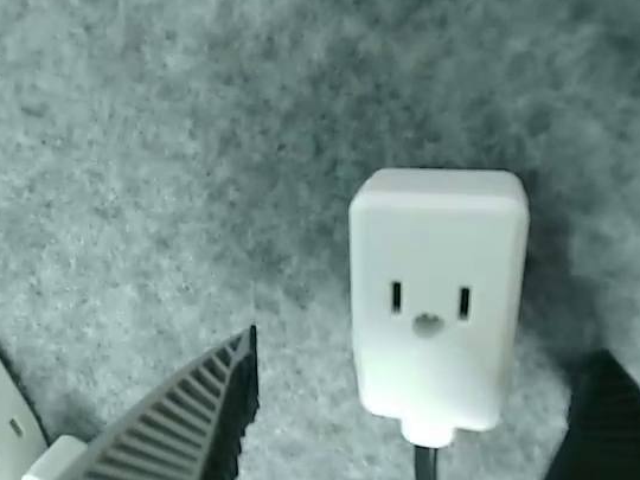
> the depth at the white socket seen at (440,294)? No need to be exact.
approx. 10 cm
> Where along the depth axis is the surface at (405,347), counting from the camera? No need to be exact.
approx. 10 cm
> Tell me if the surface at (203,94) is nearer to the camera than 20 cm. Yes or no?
yes
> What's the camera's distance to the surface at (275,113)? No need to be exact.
approx. 12 cm
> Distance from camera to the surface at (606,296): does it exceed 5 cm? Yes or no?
yes
